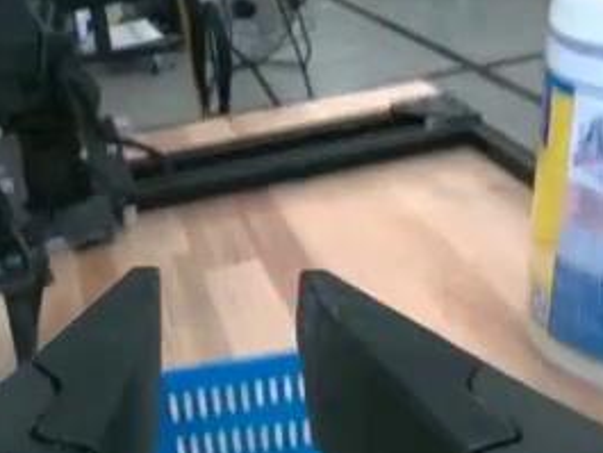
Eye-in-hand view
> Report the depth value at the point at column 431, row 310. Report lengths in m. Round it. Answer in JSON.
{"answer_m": 0.50}
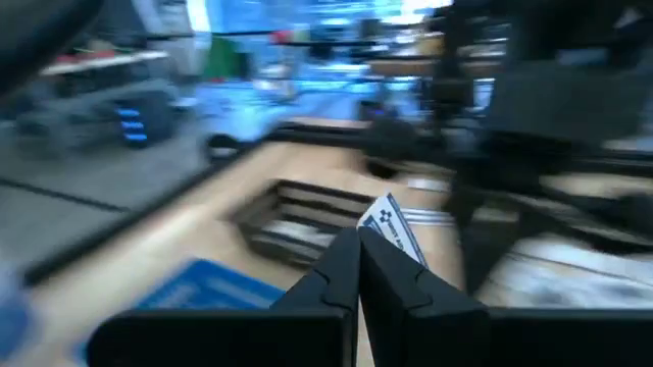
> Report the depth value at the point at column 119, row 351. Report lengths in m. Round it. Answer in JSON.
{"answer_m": 0.04}
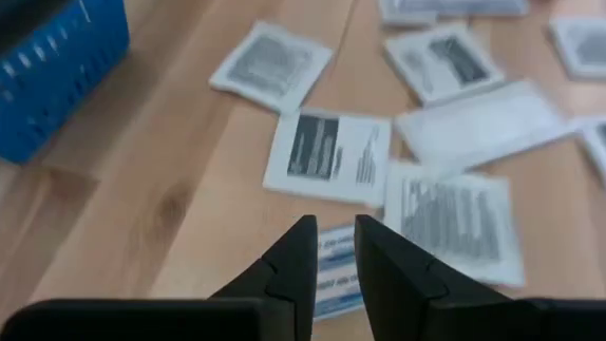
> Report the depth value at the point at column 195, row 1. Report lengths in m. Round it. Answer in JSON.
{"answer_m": 0.22}
